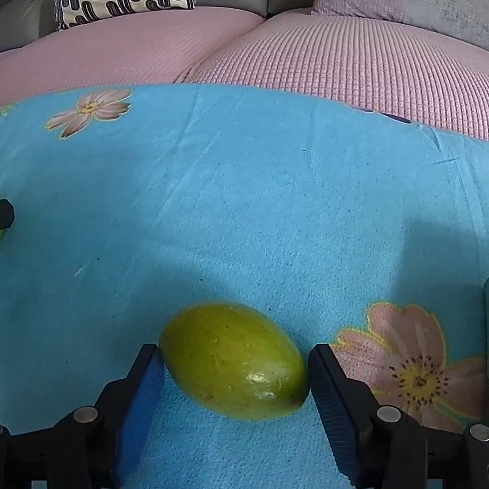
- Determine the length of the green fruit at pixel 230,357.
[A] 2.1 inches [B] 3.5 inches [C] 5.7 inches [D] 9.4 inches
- A
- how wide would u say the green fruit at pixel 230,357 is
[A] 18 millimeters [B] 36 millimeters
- B
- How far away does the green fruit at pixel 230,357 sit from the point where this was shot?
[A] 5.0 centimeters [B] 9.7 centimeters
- B
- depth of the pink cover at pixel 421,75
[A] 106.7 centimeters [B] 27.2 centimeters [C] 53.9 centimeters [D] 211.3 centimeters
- B
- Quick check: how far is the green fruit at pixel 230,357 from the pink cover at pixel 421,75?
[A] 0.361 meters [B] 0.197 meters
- A
